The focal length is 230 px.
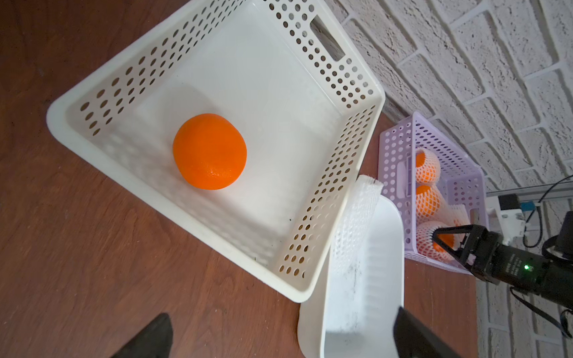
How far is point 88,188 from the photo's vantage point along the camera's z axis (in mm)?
218

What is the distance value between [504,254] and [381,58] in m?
0.388

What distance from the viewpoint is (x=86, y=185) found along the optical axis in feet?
0.716

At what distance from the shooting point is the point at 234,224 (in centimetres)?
28.8

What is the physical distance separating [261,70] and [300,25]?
0.317 feet

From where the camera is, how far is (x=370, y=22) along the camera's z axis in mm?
416

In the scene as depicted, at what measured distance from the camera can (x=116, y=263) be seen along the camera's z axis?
0.218 metres

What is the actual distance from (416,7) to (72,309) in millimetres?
571

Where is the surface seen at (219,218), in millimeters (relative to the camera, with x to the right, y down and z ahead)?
(-84, 46, 279)

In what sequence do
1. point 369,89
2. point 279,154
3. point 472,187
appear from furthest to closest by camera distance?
point 472,187, point 369,89, point 279,154

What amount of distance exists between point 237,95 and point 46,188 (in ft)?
0.736

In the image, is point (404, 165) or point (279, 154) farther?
point (404, 165)

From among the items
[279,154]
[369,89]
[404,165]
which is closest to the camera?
[279,154]

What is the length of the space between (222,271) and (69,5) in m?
0.311

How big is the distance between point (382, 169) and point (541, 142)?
15.39 inches

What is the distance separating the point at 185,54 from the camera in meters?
0.286

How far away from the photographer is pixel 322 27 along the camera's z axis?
39.5cm

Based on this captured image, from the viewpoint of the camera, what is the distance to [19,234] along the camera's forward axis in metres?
0.188

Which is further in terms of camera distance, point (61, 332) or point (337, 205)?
point (337, 205)

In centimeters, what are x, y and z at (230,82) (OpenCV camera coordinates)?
(-7.8, -12.6, 32.3)

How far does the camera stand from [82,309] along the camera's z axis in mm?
199

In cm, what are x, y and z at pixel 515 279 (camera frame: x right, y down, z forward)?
(35.1, 14.4, 34.2)
